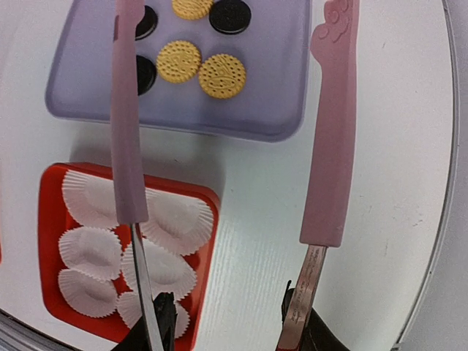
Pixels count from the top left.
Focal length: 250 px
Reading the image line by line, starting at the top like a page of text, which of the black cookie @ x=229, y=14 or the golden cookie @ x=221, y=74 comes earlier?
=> The black cookie.
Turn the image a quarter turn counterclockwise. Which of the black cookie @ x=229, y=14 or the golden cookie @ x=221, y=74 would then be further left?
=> The black cookie.
